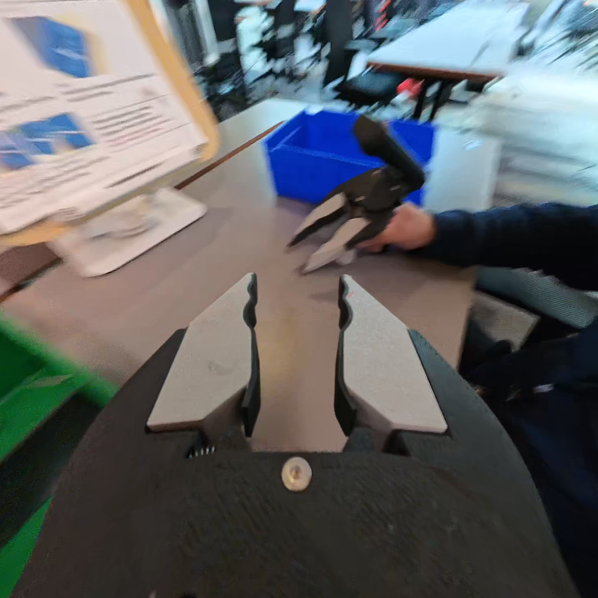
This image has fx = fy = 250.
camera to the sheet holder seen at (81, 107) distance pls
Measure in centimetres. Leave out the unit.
29.4
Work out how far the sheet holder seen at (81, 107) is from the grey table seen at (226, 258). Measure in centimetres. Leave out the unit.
24.0
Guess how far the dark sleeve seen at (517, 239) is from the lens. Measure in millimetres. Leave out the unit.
364
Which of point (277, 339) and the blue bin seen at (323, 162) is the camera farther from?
blue bin seen at (323, 162)
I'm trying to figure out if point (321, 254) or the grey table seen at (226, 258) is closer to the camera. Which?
point (321, 254)
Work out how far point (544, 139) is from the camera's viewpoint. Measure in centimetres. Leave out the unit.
248.8
